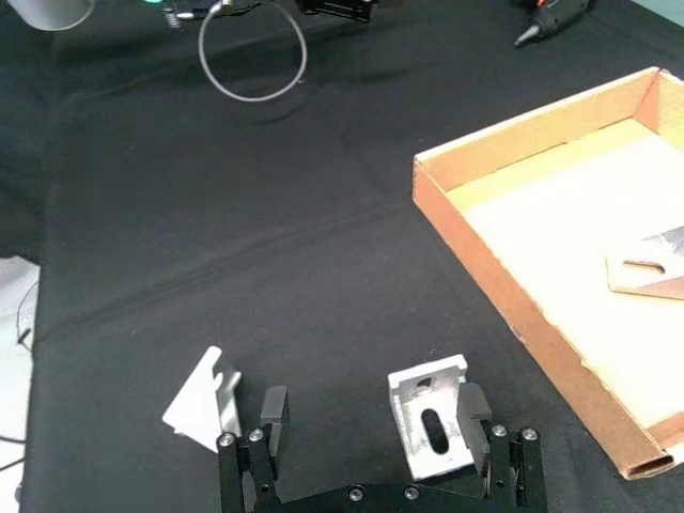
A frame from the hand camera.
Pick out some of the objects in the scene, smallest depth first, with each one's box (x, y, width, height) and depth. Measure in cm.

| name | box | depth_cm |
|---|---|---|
| silver metal bracket | [162, 346, 80, 106] | 19.1 |
| silver metal bracket | [388, 355, 85, 125] | 21.1 |
| cardboard box | [414, 68, 270, 411] | 28.7 |

